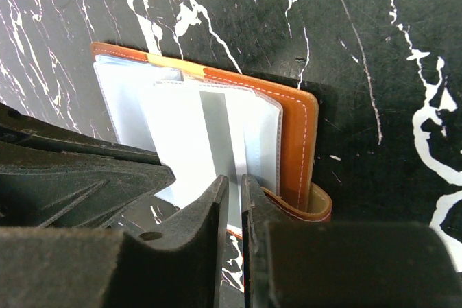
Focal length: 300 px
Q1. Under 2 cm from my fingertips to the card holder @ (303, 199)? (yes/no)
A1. no

